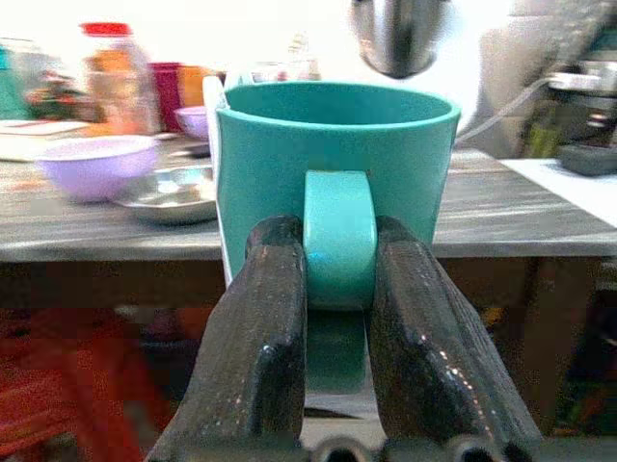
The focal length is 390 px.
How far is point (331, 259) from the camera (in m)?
0.07
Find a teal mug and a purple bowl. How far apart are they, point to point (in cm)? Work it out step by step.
Teal mug: pixel (337, 156), depth: about 8.8 cm
Purple bowl: pixel (89, 167), depth: about 44.8 cm
Offset in the image plane: about 26.1 cm
Depth offset = 44.8 - 8.8 = 36.0 cm
Straight-line distance = sqrt(offset in the image plane^2 + depth offset^2) = sqrt(26.1^2 + 36.0^2) = 44.5 cm
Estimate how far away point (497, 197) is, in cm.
47.2
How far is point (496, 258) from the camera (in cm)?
37.8
